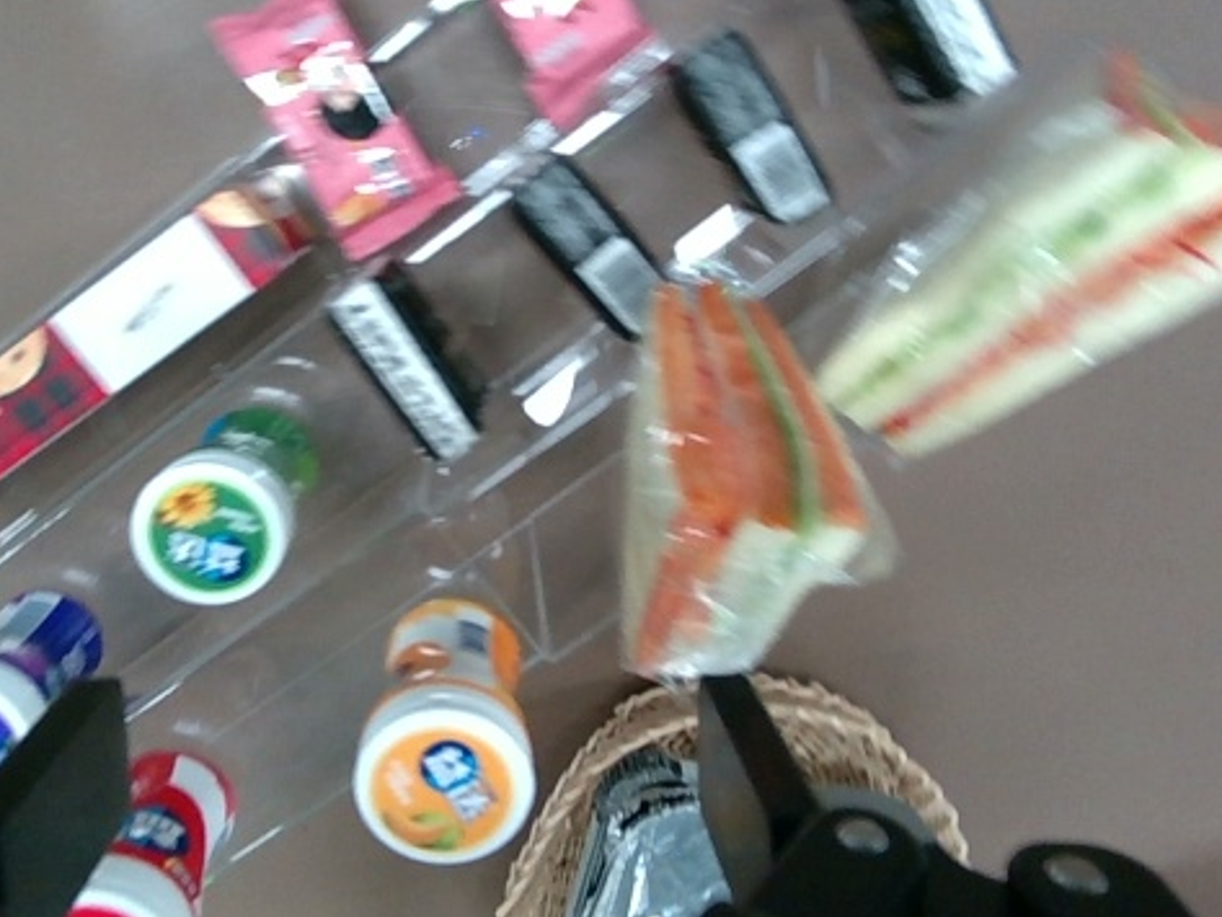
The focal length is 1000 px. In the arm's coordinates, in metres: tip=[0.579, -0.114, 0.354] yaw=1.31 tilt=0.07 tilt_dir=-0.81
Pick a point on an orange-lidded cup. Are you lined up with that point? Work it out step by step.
Orange-lidded cup: at (448, 752)
Spot straight below the gripper: (492, 320)
Gap right in the picture ≈ -0.008 m
Gap up in the picture ≈ -0.097 m
Picture right, in the arm's axes = (cos(yaw), sin(yaw)) = (cos(1.31), sin(1.31)) = (0.258, 0.966)
Picture up, in the arm's axes = (-sin(yaw), cos(yaw)) = (-0.966, 0.258)
Move = gap right · picture right + gap up · picture up = -0.008 · (0.258, 0.966) + (-0.097) · (-0.966, 0.258) = (0.092, -0.033) m
Goal = tip + move = (0.579, -0.114) + (0.092, -0.033) = (0.671, -0.147) m
Distance to move = √(0.092² + (-0.033)²) = 0.098 m
Lined up (within 0.02 m)? 0.098 ≥ 0.02, so no
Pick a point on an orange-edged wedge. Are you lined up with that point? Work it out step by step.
Orange-edged wedge: at (745, 476)
Spot straight below the gripper: (492, 320)
Gap right in the picture ≈ 0.077 m
Gap up in the picture ≈ -0.006 m
Picture right, in the arm's axes = (cos(yaw), sin(yaw)) = (cos(1.31), sin(1.31)) = (0.258, 0.966)
Picture up, in the arm's axes = (-sin(yaw), cos(yaw)) = (-0.966, 0.258)
Move = gap right · picture right + gap up · picture up = 0.077 · (0.258, 0.966) + (-0.006) · (-0.966, 0.258) = (0.026, 0.073) m
Goal = tip + move = (0.579, -0.114) + (0.026, 0.073) = (0.605, -0.041) m
Distance to move = √(0.026² + 0.073²) = 0.077 m
Lined up (within 0.02 m)? 0.077 ≥ 0.02, so no
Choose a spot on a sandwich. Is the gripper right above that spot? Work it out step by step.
Sandwich: at (1055, 280)
Spot straight below the gripper: (492, 320)
Gap right in the picture ≈ 0.167 m
Gap up in the picture ≈ 0.045 m
Picture right, in the arm's axes = (cos(yaw), sin(yaw)) = (cos(1.31), sin(1.31)) = (0.258, 0.966)
Picture up, in the arm's axes = (-sin(yaw), cos(yaw)) = (-0.966, 0.258)
Move = gap right · picture right + gap up · picture up = 0.167 · (0.258, 0.966) + 0.045 · (-0.966, 0.258) = (0.000, 0.173) m
Goal = tip + move = (0.579, -0.114) + (0.000, 0.173) = (0.579, 0.059) m
Distance to move = √(0.000² + 0.173²) = 0.173 m
Lined up (within 0.02 m)? 0.173 ≥ 0.02, so no
